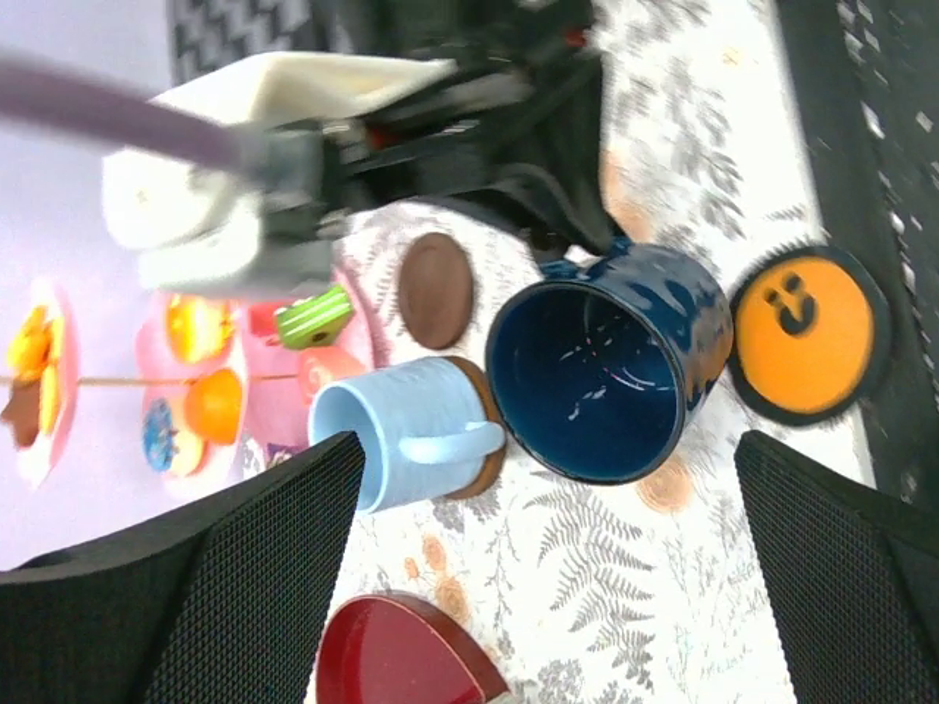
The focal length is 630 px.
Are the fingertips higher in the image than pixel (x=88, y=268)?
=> no
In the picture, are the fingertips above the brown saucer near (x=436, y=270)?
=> no
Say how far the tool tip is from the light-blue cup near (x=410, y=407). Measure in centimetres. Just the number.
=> 27.7
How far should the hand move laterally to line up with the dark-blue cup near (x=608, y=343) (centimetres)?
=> 2.6 to the right
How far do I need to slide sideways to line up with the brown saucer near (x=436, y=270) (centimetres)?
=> 9.5 to the left
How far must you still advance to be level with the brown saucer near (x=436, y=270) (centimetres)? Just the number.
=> 28.1
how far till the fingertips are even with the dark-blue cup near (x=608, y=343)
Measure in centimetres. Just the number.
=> 13.2
